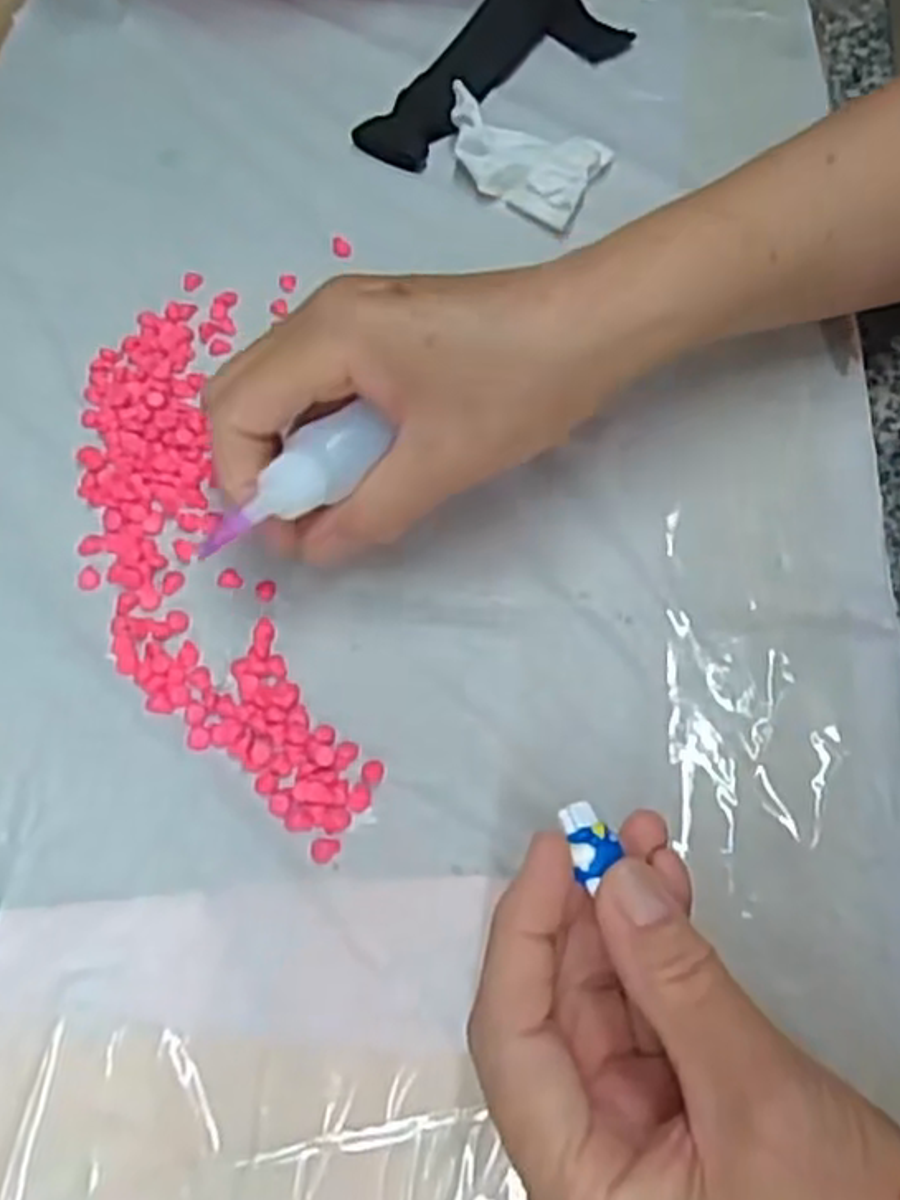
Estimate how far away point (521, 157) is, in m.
0.397
